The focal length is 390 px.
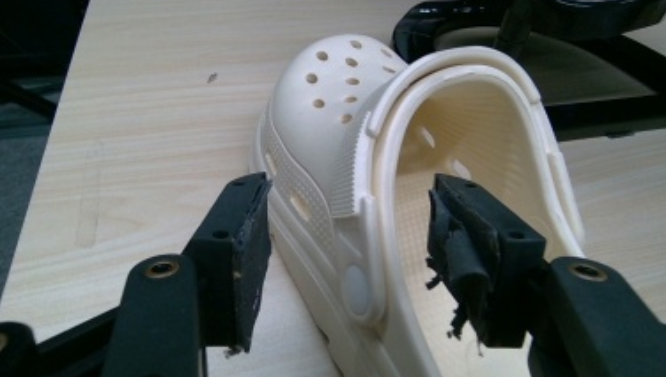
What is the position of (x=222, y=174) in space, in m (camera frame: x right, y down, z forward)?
(-0.068, -0.009, 0.234)

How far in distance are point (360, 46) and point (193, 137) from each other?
12.5cm

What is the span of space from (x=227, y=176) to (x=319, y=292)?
0.351 feet

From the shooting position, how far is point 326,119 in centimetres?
17.9

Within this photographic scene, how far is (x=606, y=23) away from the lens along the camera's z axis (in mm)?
202

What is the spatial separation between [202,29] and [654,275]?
1.300ft

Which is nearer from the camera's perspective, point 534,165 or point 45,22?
point 534,165

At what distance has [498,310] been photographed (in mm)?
77

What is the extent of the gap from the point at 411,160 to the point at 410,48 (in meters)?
0.183

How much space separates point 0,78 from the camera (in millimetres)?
1026

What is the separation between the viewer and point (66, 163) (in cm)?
22.8

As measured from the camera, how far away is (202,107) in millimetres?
281

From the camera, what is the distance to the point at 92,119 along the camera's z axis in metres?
0.259

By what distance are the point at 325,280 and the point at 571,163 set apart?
214mm

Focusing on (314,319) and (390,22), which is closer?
(314,319)

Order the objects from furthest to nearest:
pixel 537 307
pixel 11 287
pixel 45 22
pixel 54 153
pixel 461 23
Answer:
pixel 45 22 > pixel 461 23 > pixel 54 153 > pixel 11 287 > pixel 537 307

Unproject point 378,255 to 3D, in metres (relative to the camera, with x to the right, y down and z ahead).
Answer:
(0.012, 0.018, 0.105)

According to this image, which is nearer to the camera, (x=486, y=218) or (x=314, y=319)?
(x=486, y=218)

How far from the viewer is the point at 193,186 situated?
0.739ft

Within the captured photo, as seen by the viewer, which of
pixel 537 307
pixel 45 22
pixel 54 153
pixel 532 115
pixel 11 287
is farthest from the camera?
pixel 45 22

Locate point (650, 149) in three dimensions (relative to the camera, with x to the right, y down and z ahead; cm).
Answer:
(23.9, -2.9, 29.6)

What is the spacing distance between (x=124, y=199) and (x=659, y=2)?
30.6 cm

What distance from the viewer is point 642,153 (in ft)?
0.956
